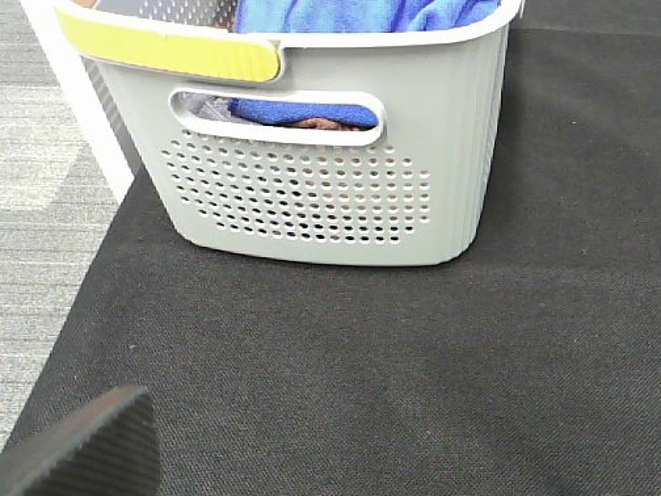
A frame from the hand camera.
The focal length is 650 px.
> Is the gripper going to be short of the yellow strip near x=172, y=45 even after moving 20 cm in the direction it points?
Yes.
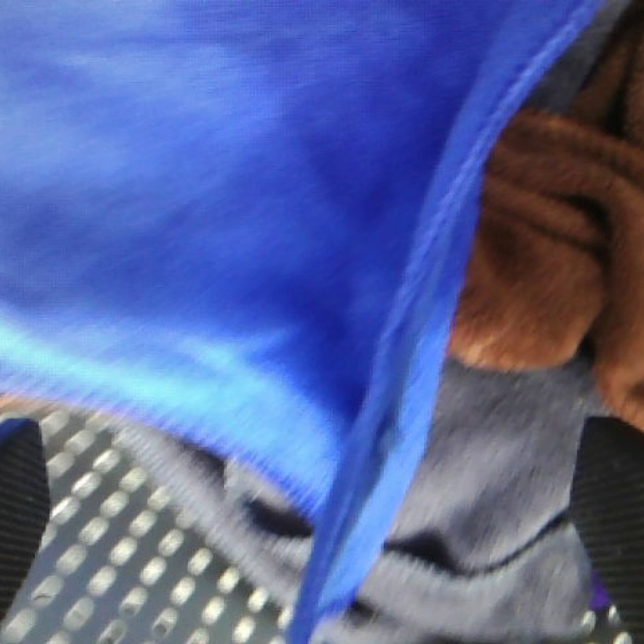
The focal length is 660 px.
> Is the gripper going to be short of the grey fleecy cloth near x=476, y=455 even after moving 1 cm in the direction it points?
Yes.
